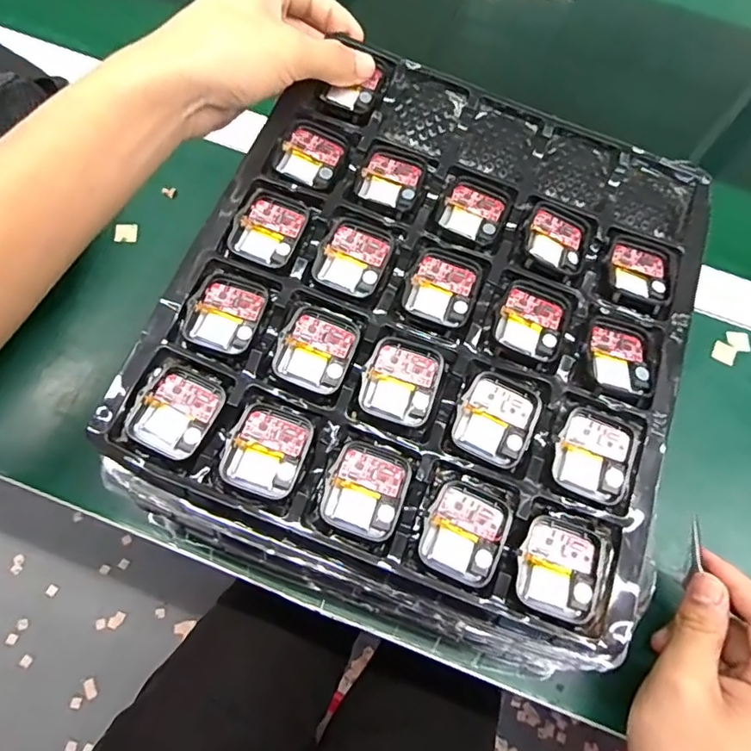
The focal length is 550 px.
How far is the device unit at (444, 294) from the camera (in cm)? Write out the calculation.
Edge pixels: (407, 282), (472, 304)
Actual size ≈ 3.7 cm
Size in pixels = √((472 − 407)² + (304 − 282)²) = 69 px
Distance = focal length × actual size ÷ size in pixels = 550 × 3.7 ÷ 69 = 29.5 cm
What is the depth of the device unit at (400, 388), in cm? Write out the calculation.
Edge pixels: (410, 346), (385, 420)
Actual size ≈ 3.9 cm
Size in pixels = √((410 − 385)² + (420 − 346)²) = 78 px
Distance = focal length × actual size ÷ size in pixels = 550 × 3.9 ÷ 78 = 27.5 cm
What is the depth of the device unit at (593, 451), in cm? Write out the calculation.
Edge pixels: (556, 443), (629, 473)
Actual size ≈ 3.9 cm
Size in pixels = √((629 − 556)² + (473 − 443)²) = 79 px
Distance = focal length × actual size ÷ size in pixels = 550 × 3.9 ÷ 79 = 27.2 cm
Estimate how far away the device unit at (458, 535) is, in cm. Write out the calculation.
Edge pixels: (481, 496), (445, 576)
Actual size ≈ 4.1 cm
Size in pixels = √((481 − 445)² + (576 − 496)²) = 88 px
Distance = focal length × actual size ÷ size in pixels = 550 × 4.1 ÷ 88 = 25.6 cm
